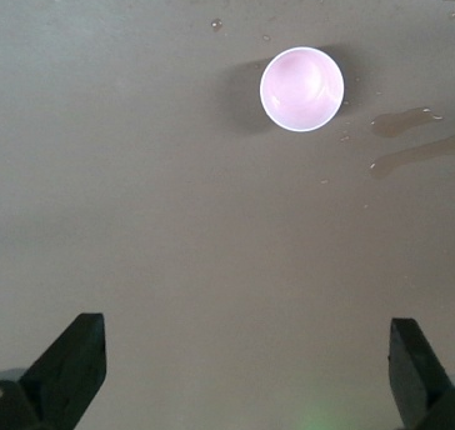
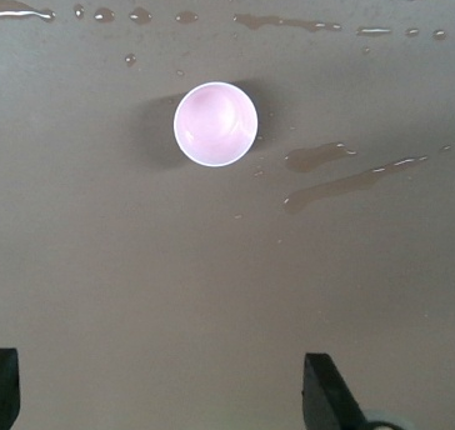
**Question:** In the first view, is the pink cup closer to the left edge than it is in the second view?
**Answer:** no

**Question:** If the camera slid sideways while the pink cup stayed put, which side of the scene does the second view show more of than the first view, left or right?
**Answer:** right

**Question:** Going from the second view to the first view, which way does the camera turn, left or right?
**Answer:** left

